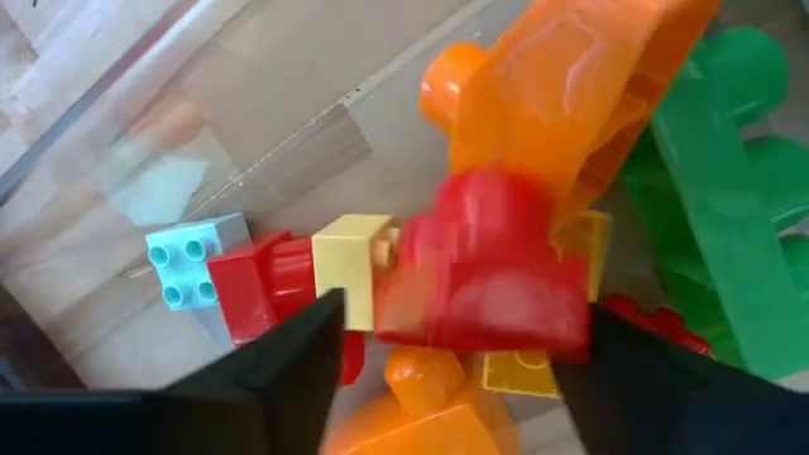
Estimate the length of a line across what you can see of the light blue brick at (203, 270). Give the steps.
Real size ≈ 3.2 cm
Opposite edges: (194, 223), (210, 305)
Size in the image = √((210 - 194)² + (305 - 223)²) = 84 px
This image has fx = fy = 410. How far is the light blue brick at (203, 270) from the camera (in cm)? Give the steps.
Distance = focal length · real size / size in the image = 410 · 3.2 / 84 = 15.6 cm
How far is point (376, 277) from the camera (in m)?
0.132
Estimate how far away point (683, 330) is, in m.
0.132
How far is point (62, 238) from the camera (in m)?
0.195
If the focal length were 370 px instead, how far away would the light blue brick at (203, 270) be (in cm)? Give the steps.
Distance = focal length · real size / size in the image = 370 · 3.2 / 84 = 14.1 cm
